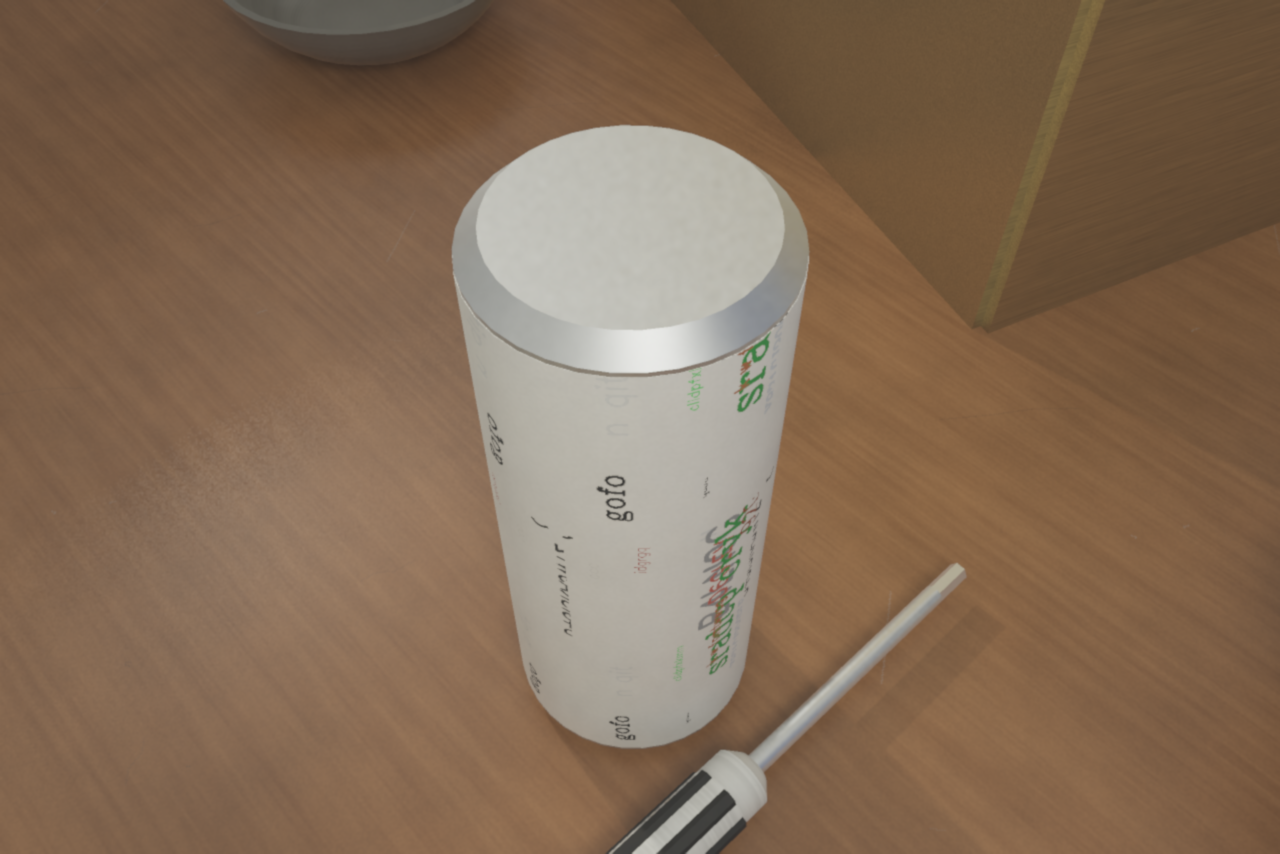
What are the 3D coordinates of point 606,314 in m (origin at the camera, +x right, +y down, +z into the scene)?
(-0.005, -0.015, 0.150)

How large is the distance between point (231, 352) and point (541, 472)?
18.9 cm

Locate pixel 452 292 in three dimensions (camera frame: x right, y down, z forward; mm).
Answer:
(-58, -42, 343)

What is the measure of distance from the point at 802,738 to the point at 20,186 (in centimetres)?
31.5

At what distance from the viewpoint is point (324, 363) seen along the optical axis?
32.5 cm

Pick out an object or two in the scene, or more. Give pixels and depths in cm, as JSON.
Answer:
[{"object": "can", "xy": [631, 413], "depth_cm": 15.5}]

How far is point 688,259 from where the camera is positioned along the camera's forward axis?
157mm

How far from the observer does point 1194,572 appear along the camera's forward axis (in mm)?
280

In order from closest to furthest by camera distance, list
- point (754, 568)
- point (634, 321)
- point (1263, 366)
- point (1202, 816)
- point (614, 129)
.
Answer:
1. point (634, 321)
2. point (614, 129)
3. point (754, 568)
4. point (1202, 816)
5. point (1263, 366)

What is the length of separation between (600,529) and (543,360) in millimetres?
39

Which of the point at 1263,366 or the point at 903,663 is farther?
the point at 1263,366

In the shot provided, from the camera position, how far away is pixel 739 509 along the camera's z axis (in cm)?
18.6

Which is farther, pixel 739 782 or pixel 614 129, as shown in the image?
pixel 739 782

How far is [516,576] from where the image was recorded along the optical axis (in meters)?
0.21

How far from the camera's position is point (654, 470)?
16.6cm

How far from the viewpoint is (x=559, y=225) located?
0.16 metres

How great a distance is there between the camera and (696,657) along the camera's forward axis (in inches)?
8.63

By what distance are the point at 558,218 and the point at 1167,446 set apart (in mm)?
215
